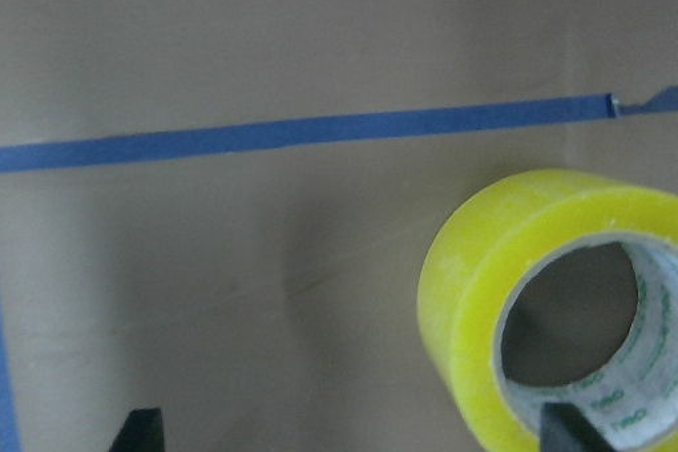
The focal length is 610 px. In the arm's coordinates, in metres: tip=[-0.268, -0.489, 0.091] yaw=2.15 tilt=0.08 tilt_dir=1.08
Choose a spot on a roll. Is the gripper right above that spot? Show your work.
Roll: pixel (461, 305)
Spot straight below the gripper: (320, 302)
Gap right in the image: about 0.043 m
Gap up in the image: about 0.015 m
Image right, in the arm's axes = (cos(yaw), sin(yaw)) = (cos(2.15), sin(2.15)) = (-0.547, 0.837)
Image up, in the arm's axes = (-sin(yaw), cos(yaw)) = (-0.837, -0.547)
Move = gap right * image right + gap up * image up = 0.043 * (-0.547, 0.837) + 0.015 * (-0.837, -0.547) = (-0.036, 0.028) m
New position = tip + move = (-0.268, -0.489) + (-0.036, 0.028) = (-0.304, -0.461) m
Distance to move = sqrt((-0.036)^2 + 0.028^2) = 0.046 m
Lined up (within 0.02 m)? 0.046 >= 0.02, so no
